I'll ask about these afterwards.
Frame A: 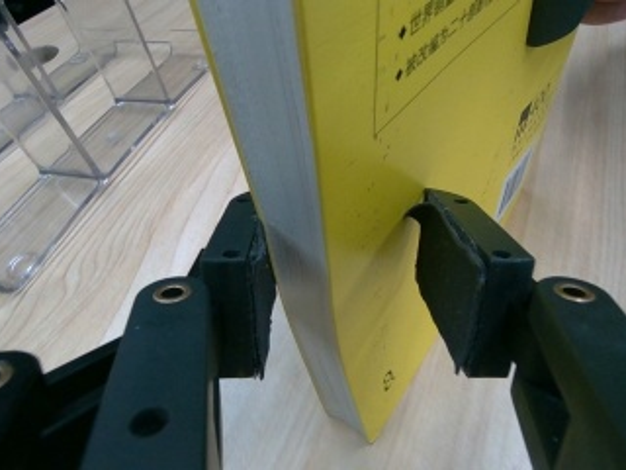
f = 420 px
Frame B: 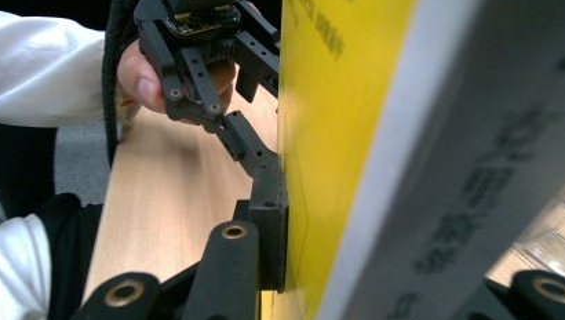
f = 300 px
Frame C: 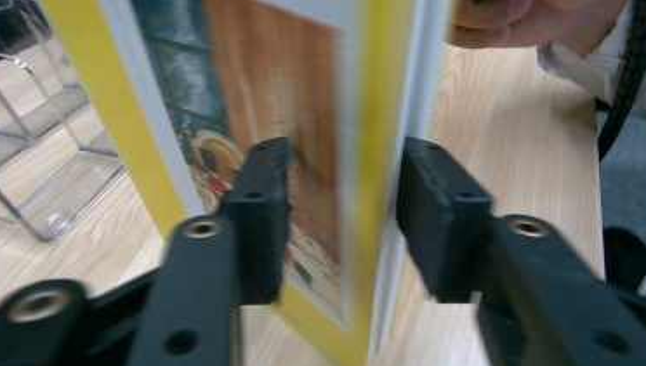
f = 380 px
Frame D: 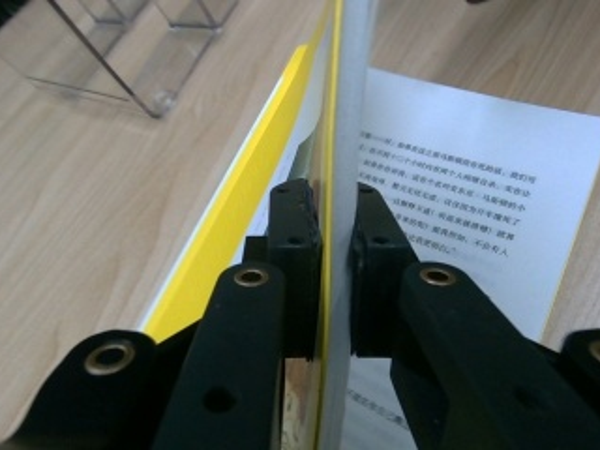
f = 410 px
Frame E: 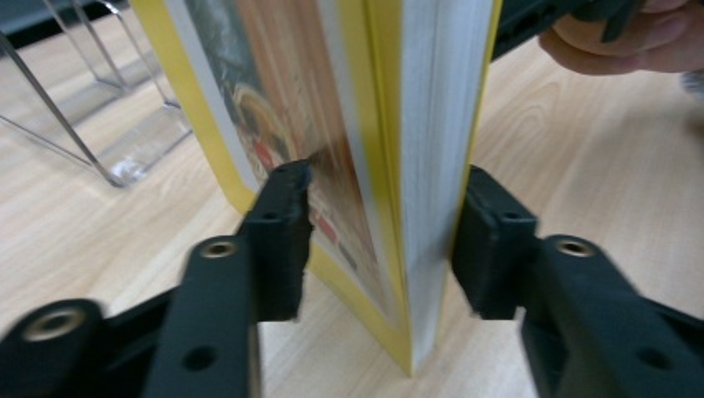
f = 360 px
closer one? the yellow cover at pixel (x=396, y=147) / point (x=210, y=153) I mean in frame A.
The yellow cover at pixel (x=396, y=147).

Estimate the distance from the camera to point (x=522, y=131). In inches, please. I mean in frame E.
9.5 in.

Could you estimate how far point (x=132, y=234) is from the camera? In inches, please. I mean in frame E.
8.1 in.

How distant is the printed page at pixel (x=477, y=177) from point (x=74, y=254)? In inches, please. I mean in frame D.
8.7 in.

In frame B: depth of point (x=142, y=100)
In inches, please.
7.5 in.

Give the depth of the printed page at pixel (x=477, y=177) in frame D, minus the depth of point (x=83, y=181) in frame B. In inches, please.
-34.0 in.

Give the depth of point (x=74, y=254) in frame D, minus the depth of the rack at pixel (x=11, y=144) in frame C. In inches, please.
-2.6 in.

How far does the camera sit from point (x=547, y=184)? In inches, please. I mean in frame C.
9.7 in.

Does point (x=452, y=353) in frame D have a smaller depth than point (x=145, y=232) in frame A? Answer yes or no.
Yes.

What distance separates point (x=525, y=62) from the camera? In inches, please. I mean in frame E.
11.9 in.

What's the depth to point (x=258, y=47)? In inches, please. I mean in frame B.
7.7 in.

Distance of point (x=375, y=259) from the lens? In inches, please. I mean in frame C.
4.2 in.

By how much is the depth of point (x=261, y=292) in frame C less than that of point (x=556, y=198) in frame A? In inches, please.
4.8 in.

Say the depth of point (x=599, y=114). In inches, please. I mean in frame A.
9.6 in.

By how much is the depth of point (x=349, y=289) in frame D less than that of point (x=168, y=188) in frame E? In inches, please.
5.4 in.

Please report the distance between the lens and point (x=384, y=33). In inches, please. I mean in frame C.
2.8 in.

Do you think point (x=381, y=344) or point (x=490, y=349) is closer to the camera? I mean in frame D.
Point (x=490, y=349).

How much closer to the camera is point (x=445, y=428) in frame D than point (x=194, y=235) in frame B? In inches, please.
6.3 in.

